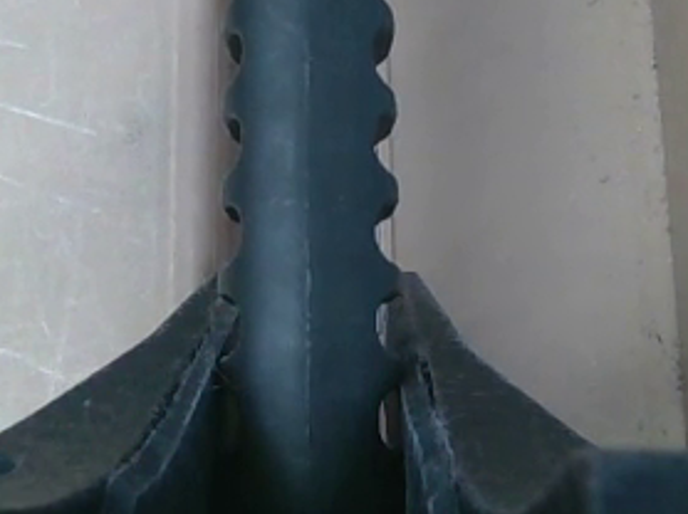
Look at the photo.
distance from the spot at pixel 228,492 to the black ribbed handle at 300,25 is roughly 0.052 m
distance from the spot at pixel 369,300 to the spot at pixel 511,408 is roughly 0.022 m
distance from the spot at pixel 196,305 to the spot at pixel 642,13 is roughly 0.099 m
